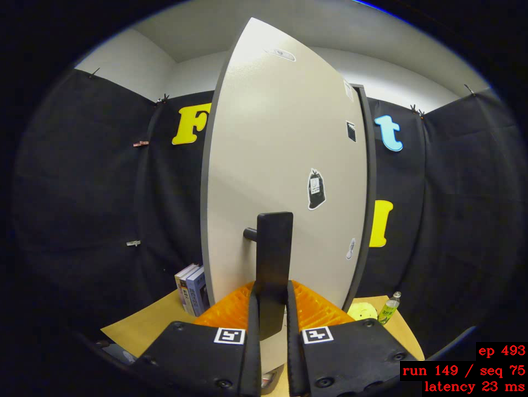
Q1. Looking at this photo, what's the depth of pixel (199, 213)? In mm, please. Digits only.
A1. 950

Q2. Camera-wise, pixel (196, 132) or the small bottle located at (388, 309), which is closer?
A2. small bottle located at (388, 309)

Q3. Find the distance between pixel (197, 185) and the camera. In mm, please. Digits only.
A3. 947

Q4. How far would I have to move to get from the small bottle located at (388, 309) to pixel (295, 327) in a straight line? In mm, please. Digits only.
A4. 682

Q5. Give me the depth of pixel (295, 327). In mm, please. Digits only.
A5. 68

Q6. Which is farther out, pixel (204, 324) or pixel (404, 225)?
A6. pixel (404, 225)

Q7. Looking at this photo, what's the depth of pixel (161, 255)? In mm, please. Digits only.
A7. 943

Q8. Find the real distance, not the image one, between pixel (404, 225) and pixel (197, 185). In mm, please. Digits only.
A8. 1247

